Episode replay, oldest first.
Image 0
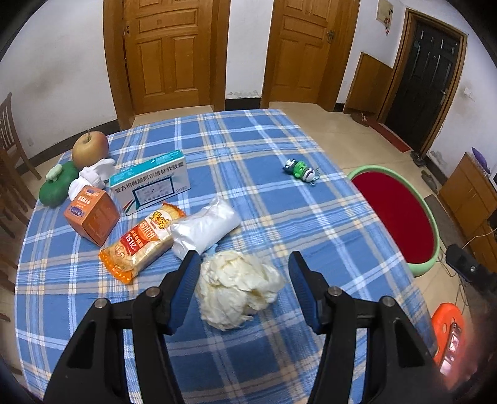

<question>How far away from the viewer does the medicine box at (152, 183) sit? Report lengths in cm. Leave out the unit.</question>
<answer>19.0</answer>
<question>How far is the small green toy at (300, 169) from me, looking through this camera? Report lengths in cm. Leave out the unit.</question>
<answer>24.8</answer>
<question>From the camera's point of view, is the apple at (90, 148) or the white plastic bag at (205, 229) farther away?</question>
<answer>apple</answer>
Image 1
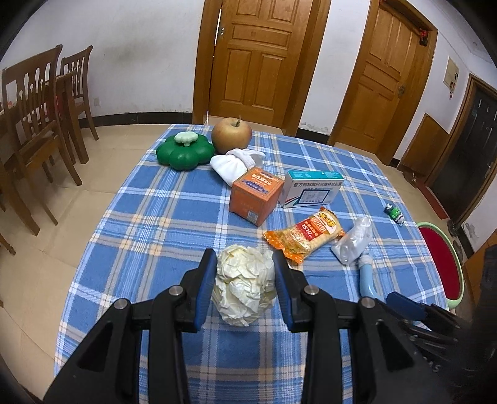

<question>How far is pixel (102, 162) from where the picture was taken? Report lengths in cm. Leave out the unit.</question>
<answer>111.4</answer>
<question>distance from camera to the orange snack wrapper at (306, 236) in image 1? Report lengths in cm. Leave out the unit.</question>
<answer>20.0</answer>
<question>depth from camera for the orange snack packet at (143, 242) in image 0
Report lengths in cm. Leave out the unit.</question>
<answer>15.5</answer>
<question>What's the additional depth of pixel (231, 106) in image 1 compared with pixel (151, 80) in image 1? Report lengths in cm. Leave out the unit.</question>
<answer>48.0</answer>
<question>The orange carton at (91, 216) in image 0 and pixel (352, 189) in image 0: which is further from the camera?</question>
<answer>pixel (352, 189) in image 0</answer>
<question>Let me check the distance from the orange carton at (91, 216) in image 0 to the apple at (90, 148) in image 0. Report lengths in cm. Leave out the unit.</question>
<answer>13.9</answer>
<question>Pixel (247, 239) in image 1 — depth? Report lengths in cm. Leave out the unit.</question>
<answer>21.0</answer>
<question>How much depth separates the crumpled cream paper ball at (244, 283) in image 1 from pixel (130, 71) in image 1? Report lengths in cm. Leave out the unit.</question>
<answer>105.9</answer>
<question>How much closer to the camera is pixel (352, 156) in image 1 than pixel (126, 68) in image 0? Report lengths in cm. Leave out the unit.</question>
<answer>70.0</answer>
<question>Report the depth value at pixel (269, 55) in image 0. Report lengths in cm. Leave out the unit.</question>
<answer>129.0</answer>
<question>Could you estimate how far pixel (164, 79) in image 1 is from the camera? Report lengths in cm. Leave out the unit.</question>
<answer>128.3</answer>
